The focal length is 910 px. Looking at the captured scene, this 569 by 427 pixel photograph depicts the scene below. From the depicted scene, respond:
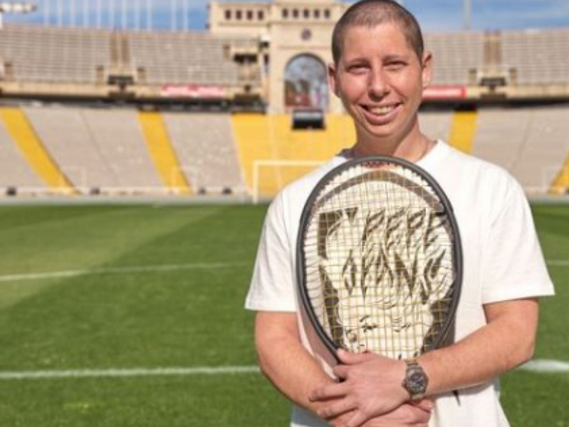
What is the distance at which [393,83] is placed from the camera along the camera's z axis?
259 cm

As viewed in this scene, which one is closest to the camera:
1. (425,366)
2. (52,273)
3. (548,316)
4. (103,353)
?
(425,366)

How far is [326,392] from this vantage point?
239 cm

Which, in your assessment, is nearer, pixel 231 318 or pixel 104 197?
pixel 231 318

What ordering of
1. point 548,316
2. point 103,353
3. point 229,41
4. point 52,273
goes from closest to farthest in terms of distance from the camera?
point 103,353 → point 548,316 → point 52,273 → point 229,41

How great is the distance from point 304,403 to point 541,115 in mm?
68360

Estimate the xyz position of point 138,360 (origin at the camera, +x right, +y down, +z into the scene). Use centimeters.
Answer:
(-136, 137, 855)

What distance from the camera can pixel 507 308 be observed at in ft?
8.41

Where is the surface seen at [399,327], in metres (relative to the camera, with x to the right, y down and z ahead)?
(0.32, 0.32, 2.50)

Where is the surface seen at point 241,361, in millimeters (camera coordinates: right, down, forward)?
(-399, 1370, 8420)

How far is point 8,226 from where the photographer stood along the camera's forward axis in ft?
85.1

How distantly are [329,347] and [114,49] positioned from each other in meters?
75.5

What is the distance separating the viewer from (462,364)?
2454 millimetres

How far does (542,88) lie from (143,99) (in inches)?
1256

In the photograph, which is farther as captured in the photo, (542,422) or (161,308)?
(161,308)

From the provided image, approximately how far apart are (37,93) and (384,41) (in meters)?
70.7

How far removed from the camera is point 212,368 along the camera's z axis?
815 cm

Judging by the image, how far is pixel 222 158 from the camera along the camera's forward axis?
63.5 metres

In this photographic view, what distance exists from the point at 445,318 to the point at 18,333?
317 inches

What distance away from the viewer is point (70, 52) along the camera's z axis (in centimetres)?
7406

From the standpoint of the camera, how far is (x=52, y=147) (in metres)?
61.0

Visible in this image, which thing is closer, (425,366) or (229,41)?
(425,366)

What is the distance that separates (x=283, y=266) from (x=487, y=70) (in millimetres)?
73622
